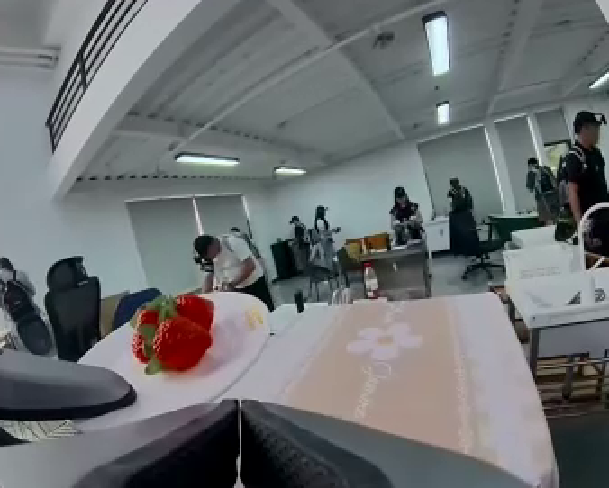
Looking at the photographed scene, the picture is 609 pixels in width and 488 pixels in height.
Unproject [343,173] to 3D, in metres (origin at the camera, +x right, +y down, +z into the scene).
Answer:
(0.803, -1.419, 5.574)

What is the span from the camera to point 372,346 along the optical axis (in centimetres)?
61.7

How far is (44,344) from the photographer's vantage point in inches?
71.02

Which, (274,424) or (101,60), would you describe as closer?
(274,424)

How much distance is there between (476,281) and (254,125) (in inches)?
149.76

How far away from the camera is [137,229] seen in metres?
3.99

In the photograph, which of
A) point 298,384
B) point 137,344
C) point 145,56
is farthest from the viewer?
point 145,56

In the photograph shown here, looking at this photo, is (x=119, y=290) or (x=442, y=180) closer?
(x=119, y=290)

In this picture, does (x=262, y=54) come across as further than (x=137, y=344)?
Yes

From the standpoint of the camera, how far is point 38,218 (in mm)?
2646

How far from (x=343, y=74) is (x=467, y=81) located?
2211 millimetres

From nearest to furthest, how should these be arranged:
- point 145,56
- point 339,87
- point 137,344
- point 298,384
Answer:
1. point 137,344
2. point 298,384
3. point 145,56
4. point 339,87

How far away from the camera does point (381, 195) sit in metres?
5.47

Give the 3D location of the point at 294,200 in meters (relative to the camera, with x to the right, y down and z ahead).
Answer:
(-0.200, -0.939, 5.925)

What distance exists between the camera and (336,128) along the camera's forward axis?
15.341 feet

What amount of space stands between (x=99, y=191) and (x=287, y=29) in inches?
140.29

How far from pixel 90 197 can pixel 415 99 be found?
17.557 feet

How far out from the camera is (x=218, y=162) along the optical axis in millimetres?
3736

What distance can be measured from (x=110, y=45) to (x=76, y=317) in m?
2.59

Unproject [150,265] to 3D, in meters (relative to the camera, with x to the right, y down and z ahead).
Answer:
(-2.594, 0.344, 4.099)

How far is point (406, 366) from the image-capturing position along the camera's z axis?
1.653 feet

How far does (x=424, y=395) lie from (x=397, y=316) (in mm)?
365

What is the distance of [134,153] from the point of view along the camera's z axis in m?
3.21
